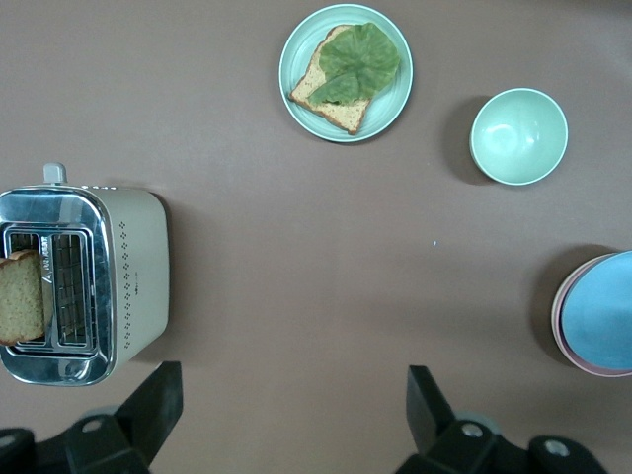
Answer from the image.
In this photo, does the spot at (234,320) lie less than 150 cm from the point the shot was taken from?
Yes.
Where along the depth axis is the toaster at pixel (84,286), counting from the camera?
About 46.9 cm.
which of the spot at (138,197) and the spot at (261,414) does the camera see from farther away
The spot at (261,414).
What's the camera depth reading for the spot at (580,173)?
About 58.8 cm.
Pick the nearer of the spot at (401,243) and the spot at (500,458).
The spot at (500,458).
